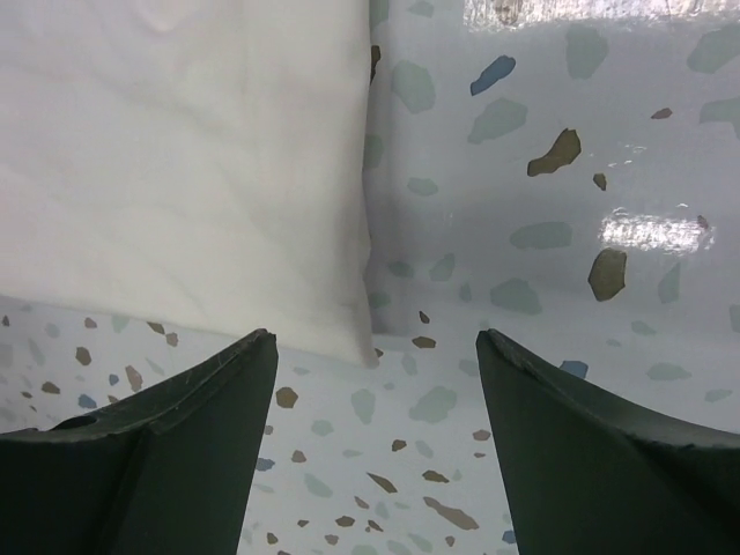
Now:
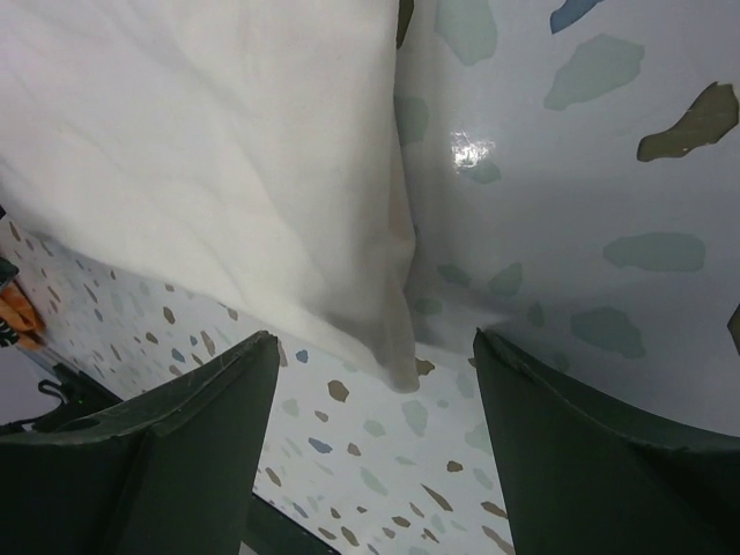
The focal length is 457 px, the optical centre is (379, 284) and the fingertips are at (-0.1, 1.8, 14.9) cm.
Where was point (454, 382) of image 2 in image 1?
[400, 363]
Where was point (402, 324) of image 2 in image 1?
[365, 316]
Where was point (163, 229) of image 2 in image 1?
[106, 258]
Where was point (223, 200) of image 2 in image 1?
[192, 222]
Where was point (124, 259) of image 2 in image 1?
[51, 293]
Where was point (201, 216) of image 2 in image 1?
[158, 241]
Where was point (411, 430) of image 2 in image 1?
[358, 420]
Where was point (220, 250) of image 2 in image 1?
[178, 270]
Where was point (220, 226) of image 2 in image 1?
[181, 247]
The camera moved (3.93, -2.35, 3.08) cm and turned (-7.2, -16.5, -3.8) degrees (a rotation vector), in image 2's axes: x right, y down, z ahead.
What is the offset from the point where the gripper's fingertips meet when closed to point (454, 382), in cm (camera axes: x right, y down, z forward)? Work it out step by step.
Same point in image 1: (400, 363)
Lens distortion: small
With the camera's turn undone = (400, 363) rotated by (7.2, 16.5, 3.8) degrees = (533, 313)
Shift in x = 533 - 454 = 79 px
Pixels from centre = 533 - 379 = 154 px
Depth = (focal length * move right - pixels from centre * move ahead) / shift = (457 * 3.93 - 154 * 3.08) / 79 = (1796.01 - 474.32) / 79 = 1321.69 / 79 = 16.7 cm
Right of the camera = (x - centre x) * depth / focal length = (454 - 379) * 16.7 / 457 = 2.7 cm
Down from the camera = (y - centre y) * depth / focal length = (382 - 284) * 16.7 / 457 = 3.6 cm
From the fingertips = (right, down, depth) - fingertips = (2.7, 3.6, 16.7) - (-0.1, 1.8, 14.9) = (2.8, 1.8, 1.8) cm
Would the fingertips close on that exact spot? no
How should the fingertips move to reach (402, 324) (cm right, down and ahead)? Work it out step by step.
Same point in image 1: (365, 316)
Lens distortion: small
With the camera's turn undone = (365, 316) rotated by (7.2, 16.5, 3.8) degrees = (499, 262)
Shift in x = 499 - 402 = 97 px
Pixels from centre = 499 - 379 = 120 px
Depth = (focal length * move right - pixels from centre * move ahead) / shift = (457 * 3.93 - 120 * 3.08) / 97 = (1796.01 - 369.6) / 97 = 1426.41 / 97 = 14.7 cm
Right of the camera = (x - centre x) * depth / focal length = (402 - 379) * 14.7 / 457 = 0.7 cm
Down from the camera = (y - centre y) * depth / focal length = (324 - 284) * 14.7 / 457 = 1.3 cm
From the fingertips = (right, down, depth) - fingertips = (0.7, 1.3, 14.7) - (-0.1, 1.8, 14.9) = (0.8, -0.5, -0.2) cm
Would the fingertips close on that exact spot? yes
